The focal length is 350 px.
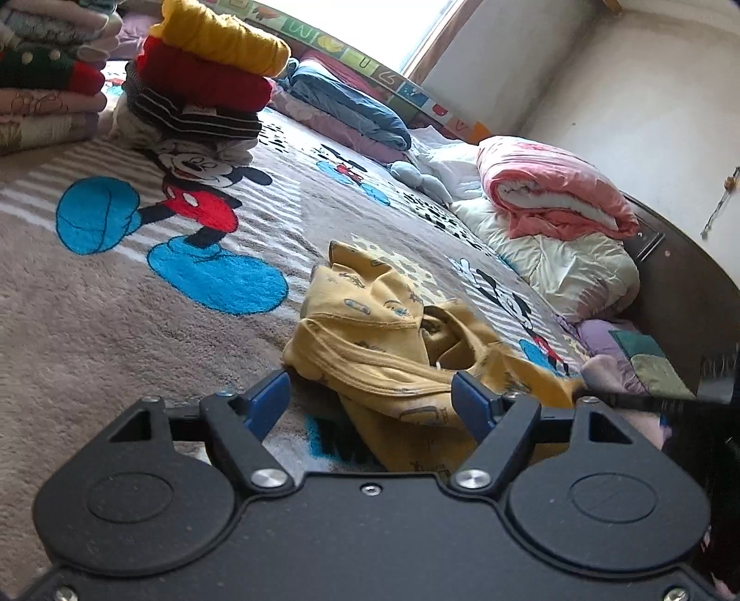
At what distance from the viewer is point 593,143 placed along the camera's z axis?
1365 millimetres

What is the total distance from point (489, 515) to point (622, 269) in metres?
1.125

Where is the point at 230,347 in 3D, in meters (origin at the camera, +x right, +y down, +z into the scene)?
(-0.084, 0.029, 0.190)

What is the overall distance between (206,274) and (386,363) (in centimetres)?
13.9

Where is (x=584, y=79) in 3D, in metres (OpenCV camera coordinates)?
(1.232, -1.277, 1.426)

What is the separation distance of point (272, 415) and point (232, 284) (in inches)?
5.76

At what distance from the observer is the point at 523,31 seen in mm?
1404

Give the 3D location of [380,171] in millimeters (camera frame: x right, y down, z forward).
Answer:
(24, -412, 1072)

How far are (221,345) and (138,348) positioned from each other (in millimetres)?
51

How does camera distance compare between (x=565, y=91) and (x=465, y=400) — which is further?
(x=565, y=91)

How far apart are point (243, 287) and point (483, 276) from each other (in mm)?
540

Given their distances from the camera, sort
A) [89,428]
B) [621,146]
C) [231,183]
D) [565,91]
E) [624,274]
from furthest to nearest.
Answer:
[565,91]
[621,146]
[624,274]
[231,183]
[89,428]

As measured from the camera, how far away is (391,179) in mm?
1059

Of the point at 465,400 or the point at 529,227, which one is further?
the point at 529,227

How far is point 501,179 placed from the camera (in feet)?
3.171

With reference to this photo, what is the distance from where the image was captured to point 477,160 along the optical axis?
4.265ft

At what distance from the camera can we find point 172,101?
316 millimetres

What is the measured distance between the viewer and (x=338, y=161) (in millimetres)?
822

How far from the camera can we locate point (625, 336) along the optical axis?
0.774 meters

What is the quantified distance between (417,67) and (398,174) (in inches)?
34.34

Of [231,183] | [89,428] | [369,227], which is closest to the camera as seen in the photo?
[89,428]

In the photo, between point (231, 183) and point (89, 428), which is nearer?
point (89, 428)

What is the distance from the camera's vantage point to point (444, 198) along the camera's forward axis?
117.1 centimetres
